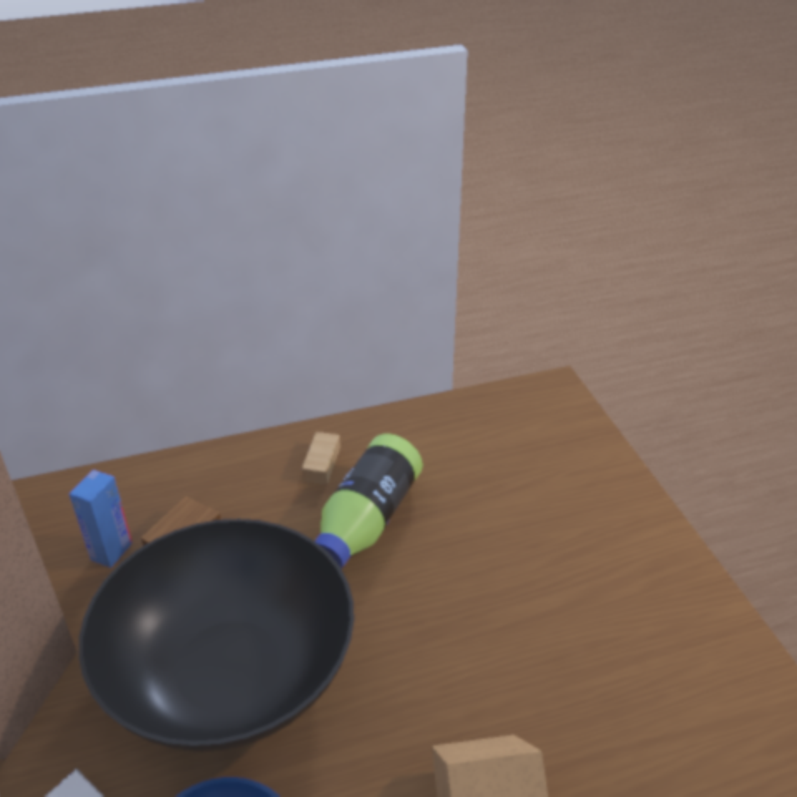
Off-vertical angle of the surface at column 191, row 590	48°
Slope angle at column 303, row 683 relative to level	37°
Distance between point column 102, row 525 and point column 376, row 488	221 mm
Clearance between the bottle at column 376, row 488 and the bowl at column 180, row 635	17 mm
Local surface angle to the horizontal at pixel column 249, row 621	6°
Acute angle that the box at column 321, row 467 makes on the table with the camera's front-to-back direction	11°
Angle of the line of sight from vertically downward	50°
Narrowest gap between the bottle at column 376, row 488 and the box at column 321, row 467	27 mm
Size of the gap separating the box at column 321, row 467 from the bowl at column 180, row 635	112 mm
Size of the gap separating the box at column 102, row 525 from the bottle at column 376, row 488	158 mm
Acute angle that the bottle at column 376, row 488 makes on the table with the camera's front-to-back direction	26°
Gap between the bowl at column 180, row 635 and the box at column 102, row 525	50 mm
